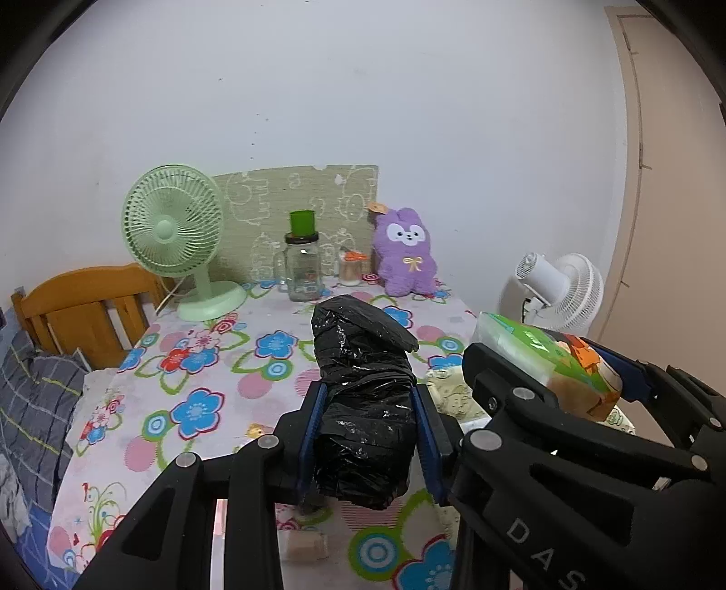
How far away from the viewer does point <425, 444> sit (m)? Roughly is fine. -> 0.08 meters
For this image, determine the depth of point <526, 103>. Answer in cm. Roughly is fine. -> 55 centimeters
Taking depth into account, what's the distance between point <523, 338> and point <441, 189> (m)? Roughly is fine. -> 0.67 meters
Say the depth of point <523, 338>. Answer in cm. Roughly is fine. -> 10 centimeters
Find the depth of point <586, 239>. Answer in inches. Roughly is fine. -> 32 inches
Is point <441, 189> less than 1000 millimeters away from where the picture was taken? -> Yep
